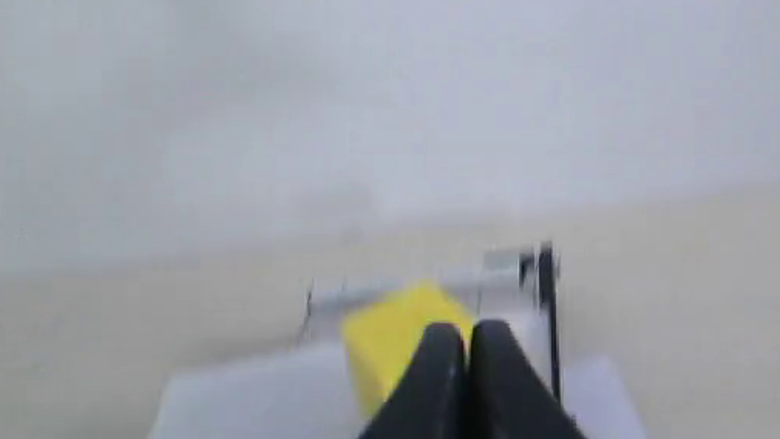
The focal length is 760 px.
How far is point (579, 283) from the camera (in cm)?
61.8
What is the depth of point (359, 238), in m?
0.751
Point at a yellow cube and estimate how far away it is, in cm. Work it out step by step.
Location: (382, 334)
Opposite edges: (352, 370), (452, 297)
Size in pixels = sqrt((452 - 352)^2 + (370 - 297)^2) = 124 px
Actual size ≈ 7.3 cm
Distance = focal length * actual size / size in pixels = 760 * 7.3 / 124 = 44.7 cm
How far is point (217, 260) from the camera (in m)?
0.777
